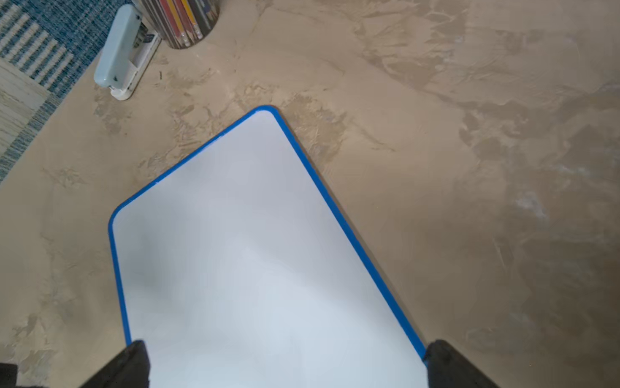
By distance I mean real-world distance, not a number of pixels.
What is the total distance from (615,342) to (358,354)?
0.143 meters

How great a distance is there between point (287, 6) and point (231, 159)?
0.645 feet

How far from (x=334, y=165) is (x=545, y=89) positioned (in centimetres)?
16.8

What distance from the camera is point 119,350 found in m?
0.240

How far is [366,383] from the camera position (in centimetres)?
19.0

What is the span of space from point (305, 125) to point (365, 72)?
0.246ft

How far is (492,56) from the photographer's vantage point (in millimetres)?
254

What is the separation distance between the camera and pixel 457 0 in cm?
28.5

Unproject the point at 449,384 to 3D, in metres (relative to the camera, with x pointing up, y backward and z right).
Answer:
(-0.052, -0.085, 0.040)

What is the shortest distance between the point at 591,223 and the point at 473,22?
0.598 ft

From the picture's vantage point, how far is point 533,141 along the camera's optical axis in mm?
221

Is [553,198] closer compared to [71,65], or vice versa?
[553,198]

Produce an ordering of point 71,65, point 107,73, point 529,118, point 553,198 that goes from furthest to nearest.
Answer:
point 71,65
point 107,73
point 529,118
point 553,198

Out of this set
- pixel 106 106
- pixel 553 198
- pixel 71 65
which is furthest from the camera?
pixel 71 65

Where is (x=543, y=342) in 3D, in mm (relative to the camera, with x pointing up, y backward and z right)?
(-83, -178, 138)

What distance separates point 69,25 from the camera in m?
0.436

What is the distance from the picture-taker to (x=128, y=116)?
0.352m

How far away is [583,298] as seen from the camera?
0.182 meters

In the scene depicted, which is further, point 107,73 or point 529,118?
point 107,73

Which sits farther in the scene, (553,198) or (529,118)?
(529,118)

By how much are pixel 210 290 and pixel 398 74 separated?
248mm

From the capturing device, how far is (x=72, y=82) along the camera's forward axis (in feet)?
1.525

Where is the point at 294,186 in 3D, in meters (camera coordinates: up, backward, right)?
(0.006, -0.256, -0.015)
